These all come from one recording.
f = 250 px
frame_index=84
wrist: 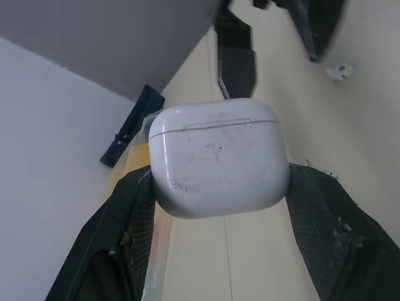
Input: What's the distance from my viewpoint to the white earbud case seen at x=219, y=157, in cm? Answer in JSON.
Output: {"answer_cm": 8.7}
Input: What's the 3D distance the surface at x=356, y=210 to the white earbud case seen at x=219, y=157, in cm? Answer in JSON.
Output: {"answer_cm": 4.4}
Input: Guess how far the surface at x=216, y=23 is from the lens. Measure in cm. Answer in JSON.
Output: {"answer_cm": 16.0}
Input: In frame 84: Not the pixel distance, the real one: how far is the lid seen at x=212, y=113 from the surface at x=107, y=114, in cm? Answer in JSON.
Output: {"answer_cm": 79.1}
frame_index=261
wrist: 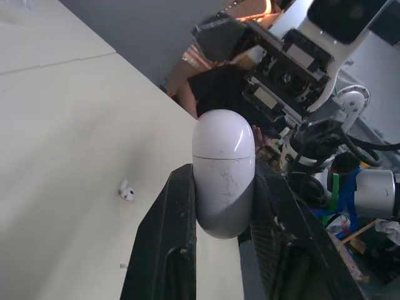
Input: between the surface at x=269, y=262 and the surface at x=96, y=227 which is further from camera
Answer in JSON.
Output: {"answer": "surface at x=96, y=227"}
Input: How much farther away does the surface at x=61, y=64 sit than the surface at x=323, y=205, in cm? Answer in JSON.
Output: {"answer_cm": 7.9}
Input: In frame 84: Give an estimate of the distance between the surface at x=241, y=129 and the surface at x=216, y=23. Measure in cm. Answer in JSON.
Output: {"answer_cm": 10.2}
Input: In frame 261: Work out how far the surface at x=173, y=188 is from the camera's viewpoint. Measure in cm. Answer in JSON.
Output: {"answer_cm": 7.5}
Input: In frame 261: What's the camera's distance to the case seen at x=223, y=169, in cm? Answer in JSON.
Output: {"answer_cm": 7.6}
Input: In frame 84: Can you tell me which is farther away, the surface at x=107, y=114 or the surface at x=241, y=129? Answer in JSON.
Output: {"answer": "surface at x=107, y=114"}
